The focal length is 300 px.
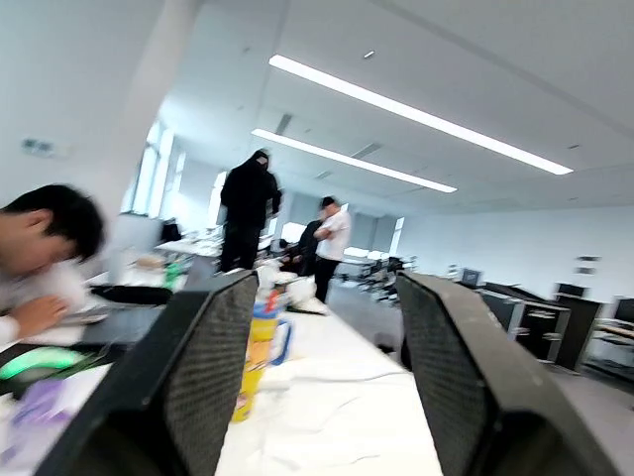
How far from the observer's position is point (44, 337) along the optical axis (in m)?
0.746

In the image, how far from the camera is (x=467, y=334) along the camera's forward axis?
0.202 feet

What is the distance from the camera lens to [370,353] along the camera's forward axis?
1.079 m

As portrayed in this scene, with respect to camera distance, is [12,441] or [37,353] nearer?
[12,441]

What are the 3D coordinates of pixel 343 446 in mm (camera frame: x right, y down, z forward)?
(35, 334, 540)

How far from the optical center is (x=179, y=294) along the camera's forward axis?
7.1cm

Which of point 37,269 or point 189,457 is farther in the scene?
point 37,269

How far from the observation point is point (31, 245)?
31.29 inches

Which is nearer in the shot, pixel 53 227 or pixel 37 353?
pixel 37 353

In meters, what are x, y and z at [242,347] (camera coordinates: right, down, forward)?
(-0.024, 0.026, 0.089)

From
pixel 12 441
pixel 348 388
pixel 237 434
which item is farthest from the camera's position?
pixel 348 388

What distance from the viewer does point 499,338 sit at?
60 mm

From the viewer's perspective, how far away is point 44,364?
0.589m

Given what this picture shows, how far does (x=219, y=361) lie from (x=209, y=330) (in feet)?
0.035

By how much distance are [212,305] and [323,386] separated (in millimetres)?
756

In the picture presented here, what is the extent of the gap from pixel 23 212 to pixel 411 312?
43.40 inches

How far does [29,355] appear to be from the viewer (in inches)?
23.57

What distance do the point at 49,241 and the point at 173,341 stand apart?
1044mm

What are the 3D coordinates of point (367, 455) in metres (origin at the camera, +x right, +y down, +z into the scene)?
(0.076, 0.343, 0.528)

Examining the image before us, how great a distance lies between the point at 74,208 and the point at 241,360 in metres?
1.042

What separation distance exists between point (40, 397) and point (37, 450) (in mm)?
81

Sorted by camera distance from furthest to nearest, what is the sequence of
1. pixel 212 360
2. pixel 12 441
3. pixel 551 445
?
pixel 12 441 → pixel 212 360 → pixel 551 445

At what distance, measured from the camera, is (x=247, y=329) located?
0.094m
